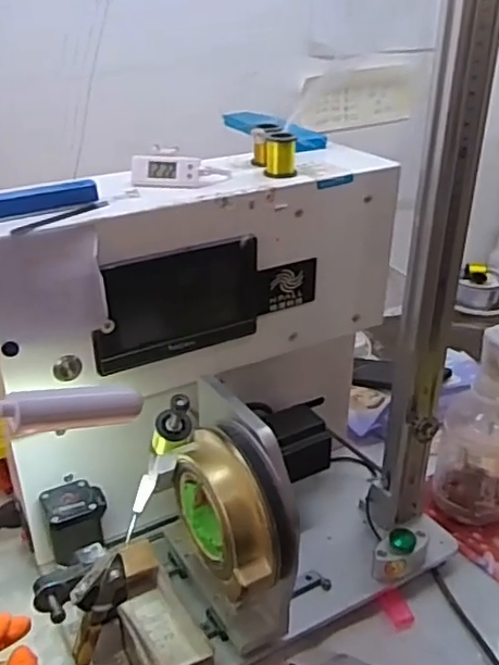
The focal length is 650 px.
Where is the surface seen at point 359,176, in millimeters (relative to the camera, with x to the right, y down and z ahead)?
(89, -126, 533)

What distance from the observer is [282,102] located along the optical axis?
80.4 cm

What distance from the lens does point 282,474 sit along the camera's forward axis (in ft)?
1.421

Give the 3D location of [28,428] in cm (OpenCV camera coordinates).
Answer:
(-12.1, 5.3, 35.0)

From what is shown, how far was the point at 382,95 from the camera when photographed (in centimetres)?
88.2

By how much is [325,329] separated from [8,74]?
41.1 centimetres

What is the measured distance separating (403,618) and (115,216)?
40.5 centimetres

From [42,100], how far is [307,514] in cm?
50.6

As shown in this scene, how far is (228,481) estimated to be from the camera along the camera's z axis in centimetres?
43.2

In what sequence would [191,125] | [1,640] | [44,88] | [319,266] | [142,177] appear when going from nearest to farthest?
[1,640], [142,177], [319,266], [44,88], [191,125]

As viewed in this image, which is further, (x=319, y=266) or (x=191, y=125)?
(x=191, y=125)

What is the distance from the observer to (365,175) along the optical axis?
53.5cm

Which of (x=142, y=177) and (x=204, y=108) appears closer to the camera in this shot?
(x=142, y=177)

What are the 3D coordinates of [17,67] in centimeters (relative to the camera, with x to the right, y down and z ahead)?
(-23.5, -26.9, 65.5)

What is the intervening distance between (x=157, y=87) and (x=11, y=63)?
0.161 m

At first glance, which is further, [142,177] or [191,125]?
[191,125]

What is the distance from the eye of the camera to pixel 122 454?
22.60 inches

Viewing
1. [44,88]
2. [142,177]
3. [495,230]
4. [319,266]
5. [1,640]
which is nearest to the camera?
[1,640]

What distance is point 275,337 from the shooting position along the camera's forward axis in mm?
556

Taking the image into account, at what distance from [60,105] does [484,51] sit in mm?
442

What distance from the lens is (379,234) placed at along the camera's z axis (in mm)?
570

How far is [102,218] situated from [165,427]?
0.158m

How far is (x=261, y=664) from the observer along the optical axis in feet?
1.674
